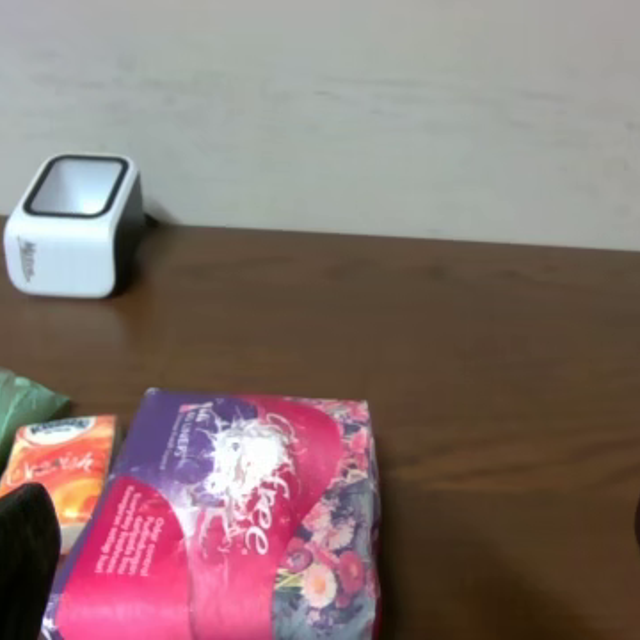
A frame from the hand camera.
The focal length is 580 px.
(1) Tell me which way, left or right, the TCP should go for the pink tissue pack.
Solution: Left
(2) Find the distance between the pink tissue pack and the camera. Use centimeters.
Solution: 21.4cm
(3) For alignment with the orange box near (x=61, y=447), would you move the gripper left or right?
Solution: Left
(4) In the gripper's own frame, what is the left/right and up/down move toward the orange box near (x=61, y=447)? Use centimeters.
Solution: 13.9cm to the left; 10.8cm down
